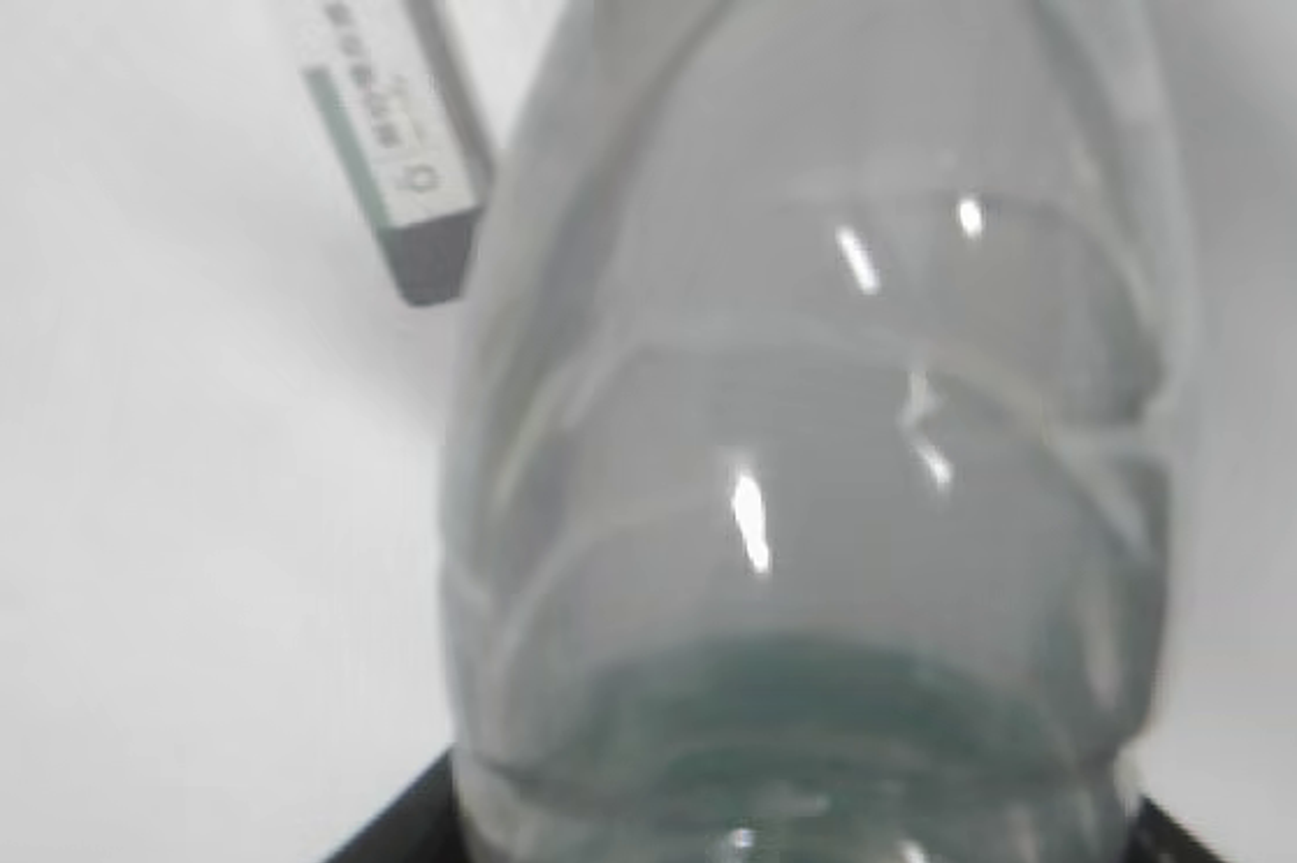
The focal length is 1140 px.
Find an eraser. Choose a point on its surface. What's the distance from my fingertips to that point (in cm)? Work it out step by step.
Where the fingertips would meet: pixel (774, 827), depth ~ 12.0 cm
Eraser: pixel (395, 138), depth ~ 16.1 cm
Ahead = object depth - fingertip depth = 16.1 - 12.0 = 4.1 cm
Right of the fingertips ~ -5.2 cm
Down from the fingertips ~ -8.6 cm
Distance = sqrt(ahead**2 + right**2 + down**2) = sqrt(4.1**2 + (-5.2)**2 + (-8.6)**2) = 10.9 cm
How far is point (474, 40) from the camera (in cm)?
15.4
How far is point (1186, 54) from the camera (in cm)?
14.3
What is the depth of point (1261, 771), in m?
0.18
